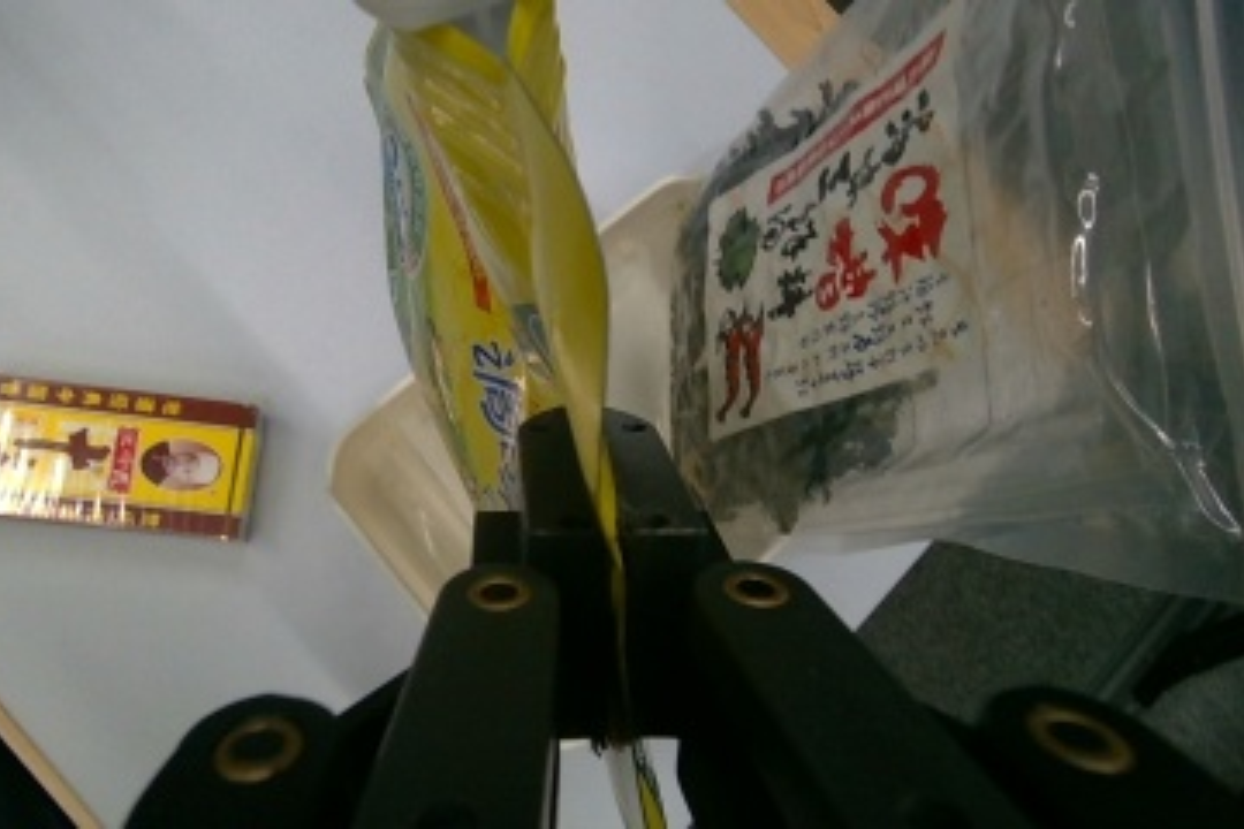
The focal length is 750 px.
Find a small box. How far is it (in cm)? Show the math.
Position in the image: (67, 454)
Opposite edges: (89, 524), (104, 387)
Size in the image = sqrt((104 - 89)^2 + (524 - 387)^2) = 138 px
Actual size ≈ 5.7 cm
Depth = focal length * actual size / size in the image = 750 * 5.7 / 138 = 31.0 cm
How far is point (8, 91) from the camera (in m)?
0.355
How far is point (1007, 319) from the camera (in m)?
0.170
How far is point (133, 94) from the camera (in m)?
0.365
